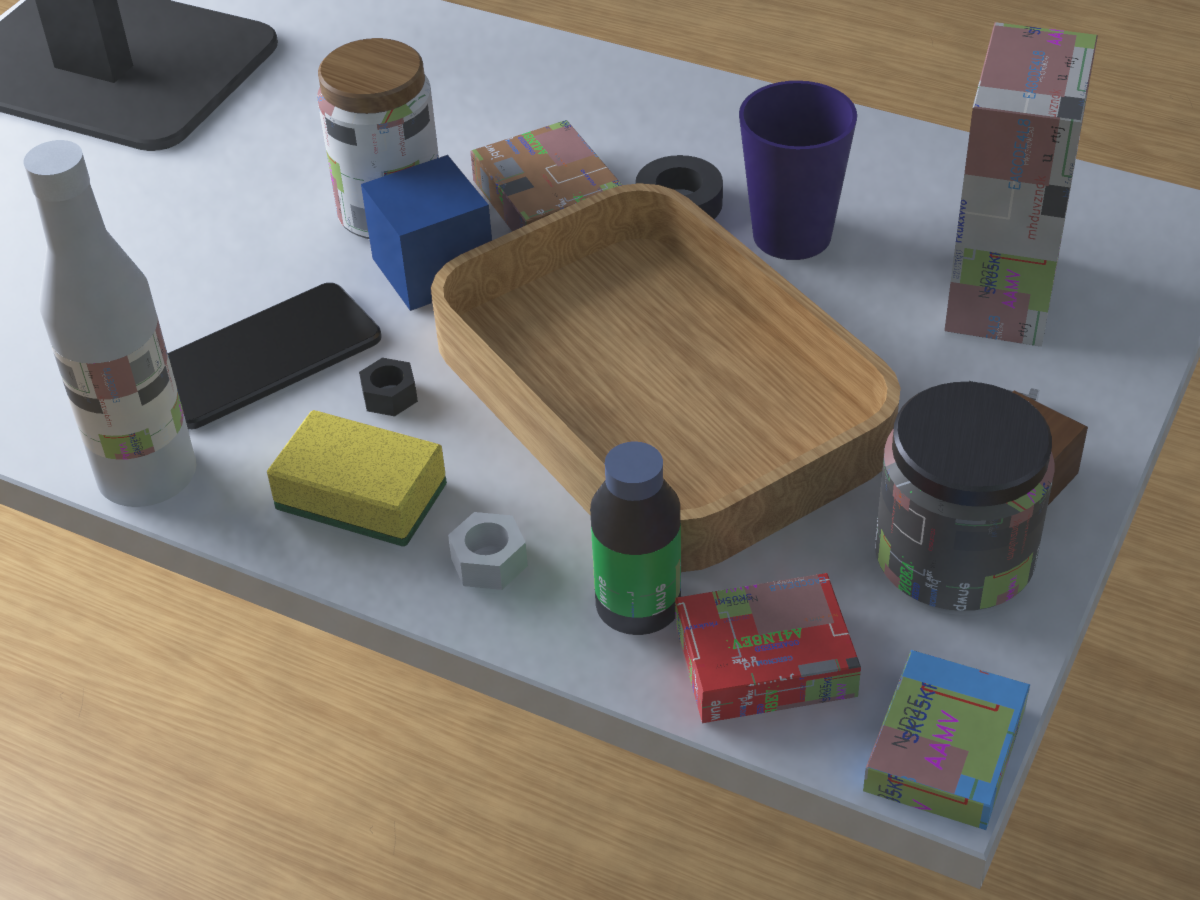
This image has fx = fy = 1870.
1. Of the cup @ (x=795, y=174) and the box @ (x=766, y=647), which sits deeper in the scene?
The cup
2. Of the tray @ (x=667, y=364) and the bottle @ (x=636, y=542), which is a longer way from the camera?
The tray
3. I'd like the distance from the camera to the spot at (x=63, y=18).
~137.6 cm
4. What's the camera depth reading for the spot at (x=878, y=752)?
~93.4 cm
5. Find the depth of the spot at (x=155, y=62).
~141.7 cm
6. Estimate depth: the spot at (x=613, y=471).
~95.5 cm
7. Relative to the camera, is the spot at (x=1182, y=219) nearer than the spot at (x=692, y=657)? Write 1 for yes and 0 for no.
0
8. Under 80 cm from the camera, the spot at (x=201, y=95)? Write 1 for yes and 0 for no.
0
